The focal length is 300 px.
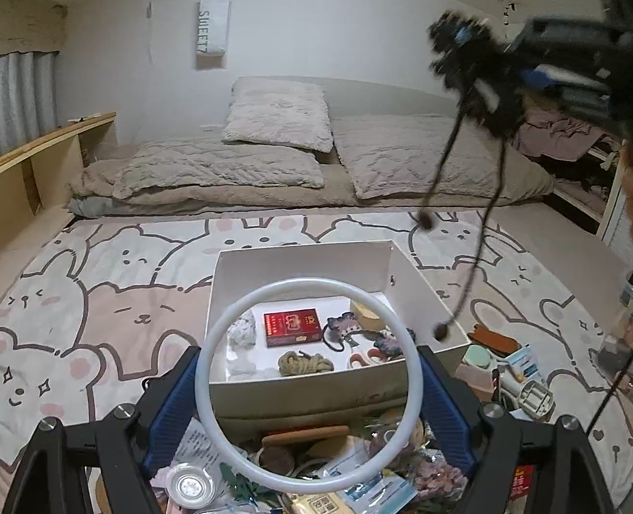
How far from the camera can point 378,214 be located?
0.889m

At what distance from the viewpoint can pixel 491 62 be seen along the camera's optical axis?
0.459ft

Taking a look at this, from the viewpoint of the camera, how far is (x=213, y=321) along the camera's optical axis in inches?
14.04

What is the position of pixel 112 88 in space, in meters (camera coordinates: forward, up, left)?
(0.909, 0.749, 0.871)

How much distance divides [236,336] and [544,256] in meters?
0.899

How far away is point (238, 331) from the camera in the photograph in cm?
42.8

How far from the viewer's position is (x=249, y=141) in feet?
3.137

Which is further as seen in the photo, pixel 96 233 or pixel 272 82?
pixel 272 82

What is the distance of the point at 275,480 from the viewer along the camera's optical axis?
0.248ft

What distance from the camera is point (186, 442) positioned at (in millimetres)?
254

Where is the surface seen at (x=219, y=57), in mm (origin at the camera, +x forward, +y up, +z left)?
(973, 825, 387)

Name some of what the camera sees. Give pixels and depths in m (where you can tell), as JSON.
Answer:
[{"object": "ring", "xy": [309, 385]}, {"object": "rug", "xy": [81, 307], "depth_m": 0.454}, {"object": "box", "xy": [425, 298], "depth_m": 0.425}, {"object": "red packet", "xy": [292, 328], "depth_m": 0.458}]

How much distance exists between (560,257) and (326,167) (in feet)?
2.886

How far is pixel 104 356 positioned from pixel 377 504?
0.453m

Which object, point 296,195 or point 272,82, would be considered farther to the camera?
point 272,82

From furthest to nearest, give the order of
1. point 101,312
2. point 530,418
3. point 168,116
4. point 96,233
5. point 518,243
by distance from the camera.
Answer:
1. point 168,116
2. point 518,243
3. point 96,233
4. point 101,312
5. point 530,418

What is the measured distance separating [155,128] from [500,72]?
1.316 m

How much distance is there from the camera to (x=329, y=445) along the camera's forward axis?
0.940 ft
